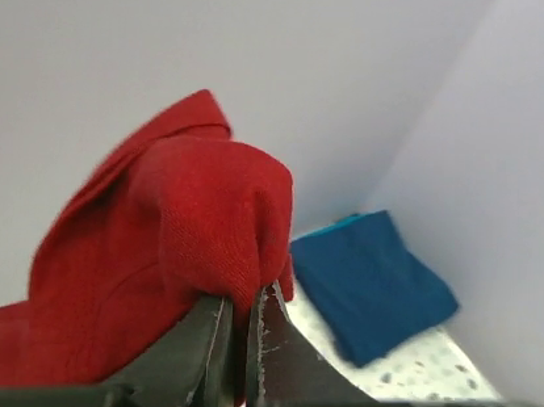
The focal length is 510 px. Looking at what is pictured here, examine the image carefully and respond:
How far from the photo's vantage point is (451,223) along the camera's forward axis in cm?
81.7

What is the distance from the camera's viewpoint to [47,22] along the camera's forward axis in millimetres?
366

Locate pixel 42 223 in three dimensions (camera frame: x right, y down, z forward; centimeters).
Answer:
(-22.7, 2.0, 50.5)

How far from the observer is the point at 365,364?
0.706 m

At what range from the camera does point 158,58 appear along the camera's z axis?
0.446 m

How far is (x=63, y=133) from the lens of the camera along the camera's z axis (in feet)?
1.453

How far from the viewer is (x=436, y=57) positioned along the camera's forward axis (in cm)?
71.6

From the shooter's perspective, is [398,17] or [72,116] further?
[398,17]

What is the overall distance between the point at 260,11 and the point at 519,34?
40.4 cm

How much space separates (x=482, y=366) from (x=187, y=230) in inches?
32.11

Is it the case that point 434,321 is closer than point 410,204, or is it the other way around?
point 434,321

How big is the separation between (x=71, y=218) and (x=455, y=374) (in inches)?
28.48

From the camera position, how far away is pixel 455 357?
30.78 inches

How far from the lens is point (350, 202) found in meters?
0.900

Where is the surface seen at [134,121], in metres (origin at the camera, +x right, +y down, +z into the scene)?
(-0.129, -0.077, 0.481)

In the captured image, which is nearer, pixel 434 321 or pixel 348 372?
pixel 348 372

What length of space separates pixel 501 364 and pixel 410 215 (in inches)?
10.68

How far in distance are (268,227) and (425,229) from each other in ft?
2.525

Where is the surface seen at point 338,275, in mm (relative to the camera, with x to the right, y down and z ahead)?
(101, 109, 781)

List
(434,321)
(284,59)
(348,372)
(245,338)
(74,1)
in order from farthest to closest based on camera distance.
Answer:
(434,321) → (348,372) → (284,59) → (74,1) → (245,338)

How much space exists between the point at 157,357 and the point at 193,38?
409mm

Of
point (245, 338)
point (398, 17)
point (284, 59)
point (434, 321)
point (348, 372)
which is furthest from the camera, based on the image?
point (434, 321)

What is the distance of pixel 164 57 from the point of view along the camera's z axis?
0.449 meters
